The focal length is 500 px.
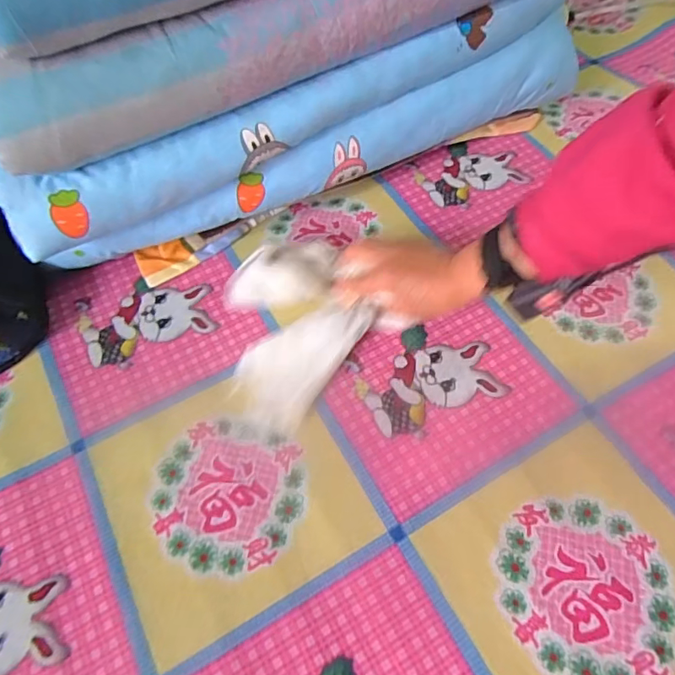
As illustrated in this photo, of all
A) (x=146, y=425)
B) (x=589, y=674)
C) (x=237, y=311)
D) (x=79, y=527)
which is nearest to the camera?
(x=589, y=674)

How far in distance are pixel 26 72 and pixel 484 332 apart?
457mm

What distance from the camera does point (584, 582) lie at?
40.3 centimetres

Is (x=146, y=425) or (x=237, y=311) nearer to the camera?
(x=146, y=425)

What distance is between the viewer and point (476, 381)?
50.1 centimetres

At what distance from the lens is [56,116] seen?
1.281ft

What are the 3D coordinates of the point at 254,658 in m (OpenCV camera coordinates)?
(-0.063, 0.243, 0.379)

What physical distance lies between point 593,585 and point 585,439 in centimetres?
12.5

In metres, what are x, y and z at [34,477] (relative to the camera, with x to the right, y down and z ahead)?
(-0.272, 0.125, 0.451)

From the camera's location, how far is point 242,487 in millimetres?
450

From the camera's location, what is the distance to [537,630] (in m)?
0.385

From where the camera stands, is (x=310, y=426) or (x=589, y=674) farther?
(x=310, y=426)

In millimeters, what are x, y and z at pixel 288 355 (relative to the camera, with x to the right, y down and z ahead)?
(-50, 19, 517)

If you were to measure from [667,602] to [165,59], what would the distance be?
58.8cm

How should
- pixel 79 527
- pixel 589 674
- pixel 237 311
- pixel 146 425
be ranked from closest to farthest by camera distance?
pixel 589 674 < pixel 79 527 < pixel 146 425 < pixel 237 311

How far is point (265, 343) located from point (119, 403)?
154 mm

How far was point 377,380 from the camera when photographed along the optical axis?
50.5cm

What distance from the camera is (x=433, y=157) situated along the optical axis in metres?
0.675

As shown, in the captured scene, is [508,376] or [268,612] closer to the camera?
[268,612]

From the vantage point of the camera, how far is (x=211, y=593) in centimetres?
40.3

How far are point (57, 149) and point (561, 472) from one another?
0.510m

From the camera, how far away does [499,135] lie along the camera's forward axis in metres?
0.691

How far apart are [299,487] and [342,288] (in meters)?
0.208
